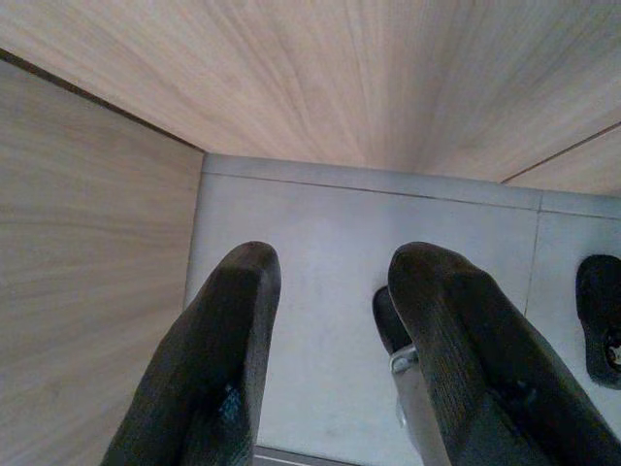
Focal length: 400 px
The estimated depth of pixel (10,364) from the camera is 380 mm.
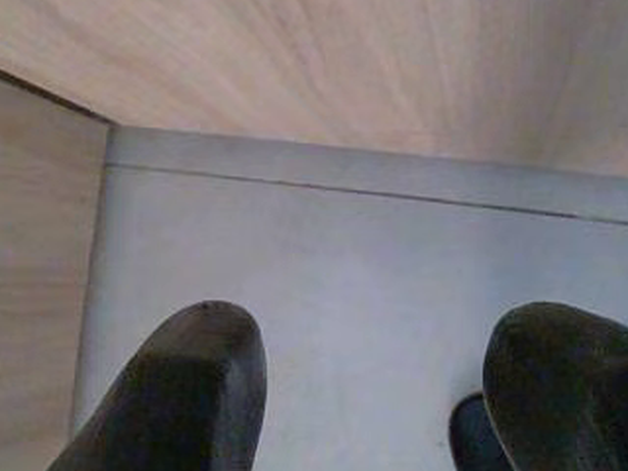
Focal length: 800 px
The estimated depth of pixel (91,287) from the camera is 728 mm.
